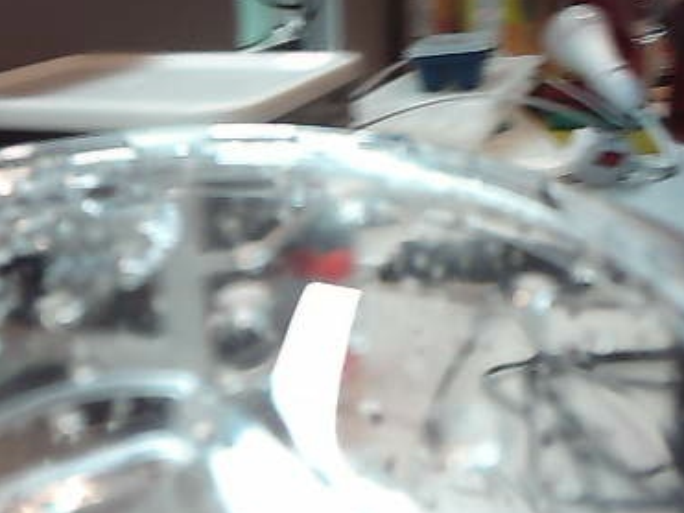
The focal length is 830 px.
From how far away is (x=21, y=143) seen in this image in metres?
0.319

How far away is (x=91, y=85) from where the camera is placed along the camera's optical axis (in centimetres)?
34.7

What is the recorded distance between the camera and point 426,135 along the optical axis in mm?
670

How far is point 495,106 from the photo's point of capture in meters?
0.689

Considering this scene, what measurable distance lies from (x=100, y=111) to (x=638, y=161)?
0.519 meters

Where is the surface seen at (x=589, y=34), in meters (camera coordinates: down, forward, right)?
(-0.210, 0.815, 0.233)

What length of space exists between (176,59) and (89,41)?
0.076m

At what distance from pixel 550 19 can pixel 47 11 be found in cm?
57.9

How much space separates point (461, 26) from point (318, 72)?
0.564m

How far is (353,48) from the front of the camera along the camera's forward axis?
832 mm

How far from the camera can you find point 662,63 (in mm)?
822

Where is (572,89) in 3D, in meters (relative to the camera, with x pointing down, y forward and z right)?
(-0.161, 0.827, 0.222)

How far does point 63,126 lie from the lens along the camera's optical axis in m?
0.304

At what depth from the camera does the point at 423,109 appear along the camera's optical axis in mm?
666

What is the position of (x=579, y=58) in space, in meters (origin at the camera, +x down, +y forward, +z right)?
(-0.187, 0.814, 0.225)

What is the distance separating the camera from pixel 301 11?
78.6 cm
